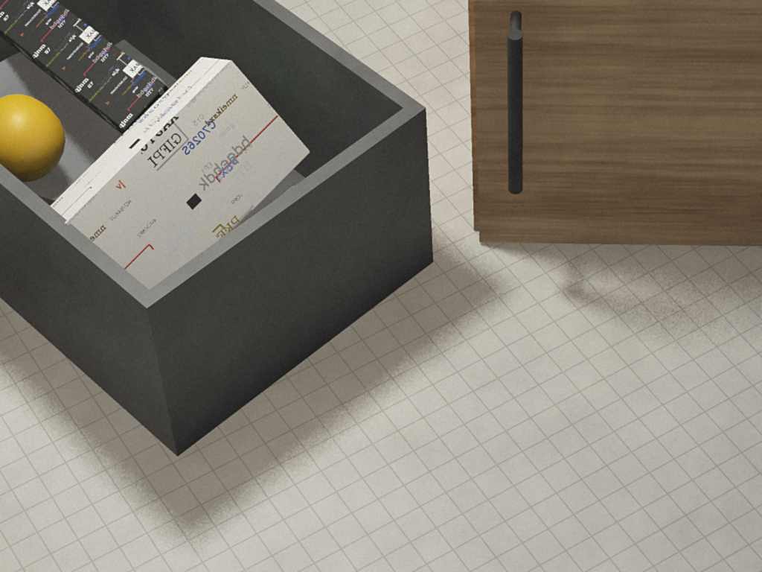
Edge to edge, how wide is the box located at (183, 173) (cm)? A rough figure will do. Number only.

11

How long is the box located at (183, 173), as best you can tell (cm)? A rough figure will do. Number only.

16

What distance separates the box located at (183, 173) from the camera (cm)? A rough figure will do. Number only.

154

